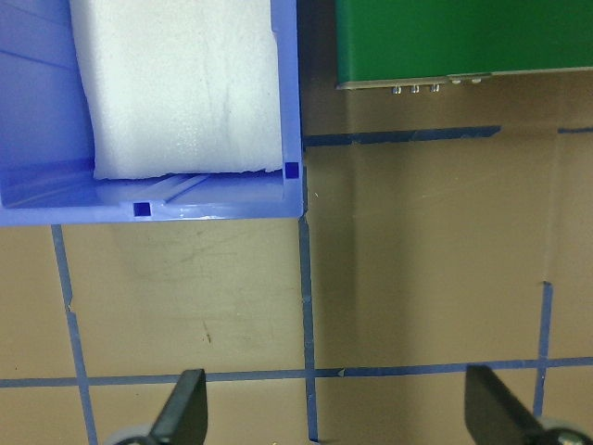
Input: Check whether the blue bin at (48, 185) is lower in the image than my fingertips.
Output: Nope.
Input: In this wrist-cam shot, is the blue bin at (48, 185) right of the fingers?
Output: Nope.
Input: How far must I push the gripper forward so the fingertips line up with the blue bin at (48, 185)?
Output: Projected onto the approach axis, the distance from the fingertips to the blue bin at (48, 185) comes to 6.5 inches.
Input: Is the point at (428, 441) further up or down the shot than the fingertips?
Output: The point at (428, 441) is further down in the shot.
